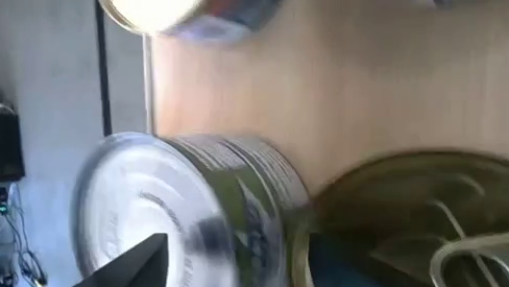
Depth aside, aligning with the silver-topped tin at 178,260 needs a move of 2 cm to the left and 1 cm down.
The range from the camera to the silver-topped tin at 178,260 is 11 cm.
